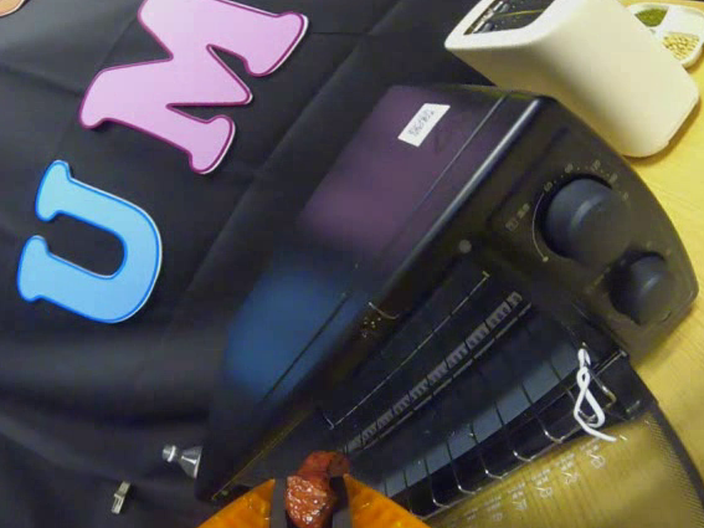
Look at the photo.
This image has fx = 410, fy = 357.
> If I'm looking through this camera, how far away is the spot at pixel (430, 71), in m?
0.609
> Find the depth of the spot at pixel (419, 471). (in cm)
28.1
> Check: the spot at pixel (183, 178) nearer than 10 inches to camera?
no
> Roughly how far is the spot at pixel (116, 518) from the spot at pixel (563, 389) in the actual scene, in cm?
108.0
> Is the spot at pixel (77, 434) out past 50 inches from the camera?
no
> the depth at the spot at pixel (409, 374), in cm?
34.1
